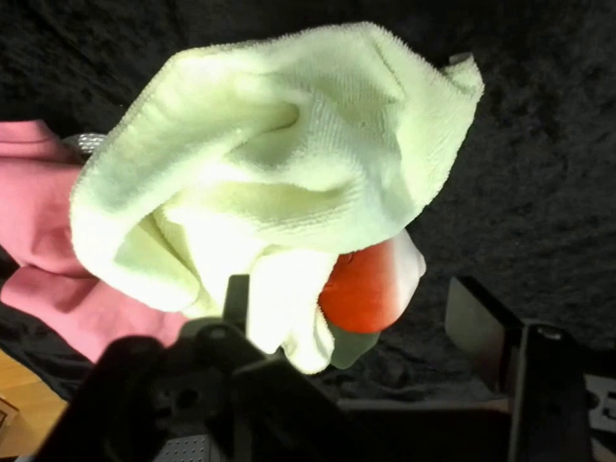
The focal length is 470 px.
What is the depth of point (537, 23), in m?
0.247
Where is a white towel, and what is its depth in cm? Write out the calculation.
Position in the image: (269, 164)
Edge pixels: (176, 310), (362, 23)
Span in the image = √((362 - 176)² + (310 - 23)²) = 342 px
Physical span ≈ 17.9 cm
Distance from the camera = focal length × physical span / span in the image = 470 × 17.9 / 342 = 24.6 cm
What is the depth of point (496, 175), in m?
0.309
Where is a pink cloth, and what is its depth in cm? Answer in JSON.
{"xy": [4, 161], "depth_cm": 26.8}
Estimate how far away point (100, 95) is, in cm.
30.2
